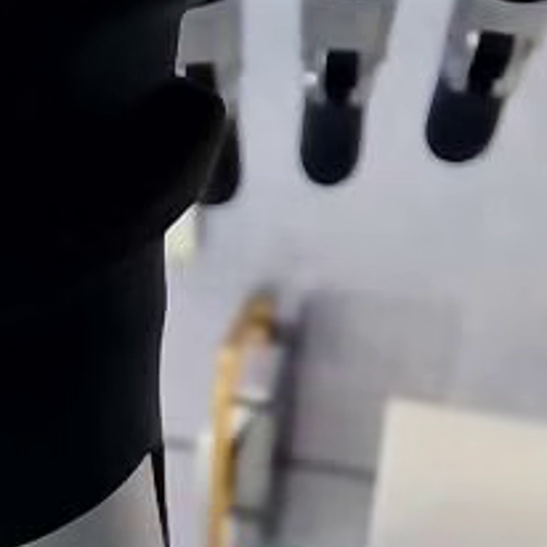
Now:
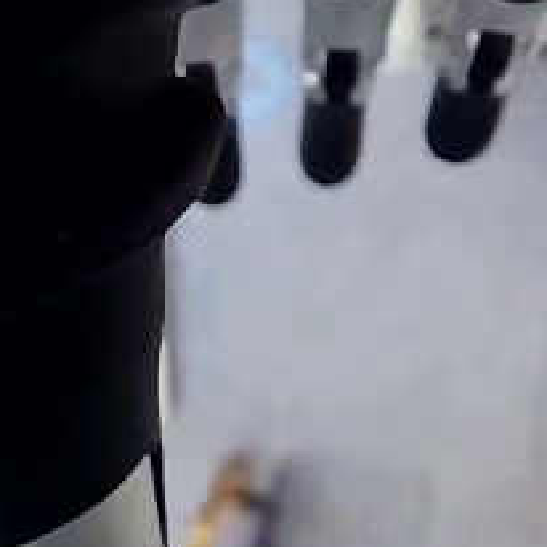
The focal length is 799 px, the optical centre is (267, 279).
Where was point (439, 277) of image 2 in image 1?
hidden
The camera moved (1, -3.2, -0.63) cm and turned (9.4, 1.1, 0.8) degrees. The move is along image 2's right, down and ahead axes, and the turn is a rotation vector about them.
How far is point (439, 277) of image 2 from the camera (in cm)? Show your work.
Match in image 1: hidden, so can't triangulate
Depth by eye ≈ 58.6 cm
